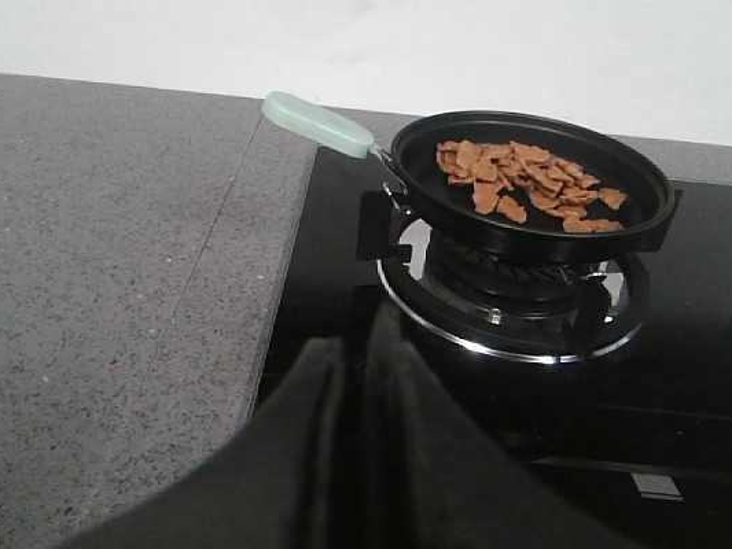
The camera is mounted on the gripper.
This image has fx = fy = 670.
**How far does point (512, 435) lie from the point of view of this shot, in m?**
Approx. 0.347 m

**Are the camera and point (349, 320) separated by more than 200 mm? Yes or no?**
Yes

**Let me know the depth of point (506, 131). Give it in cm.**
Approx. 47.2 cm

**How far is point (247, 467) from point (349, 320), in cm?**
Approx. 33.2 cm

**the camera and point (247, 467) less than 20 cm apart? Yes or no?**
Yes

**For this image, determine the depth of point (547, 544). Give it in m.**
Approx. 0.062 m

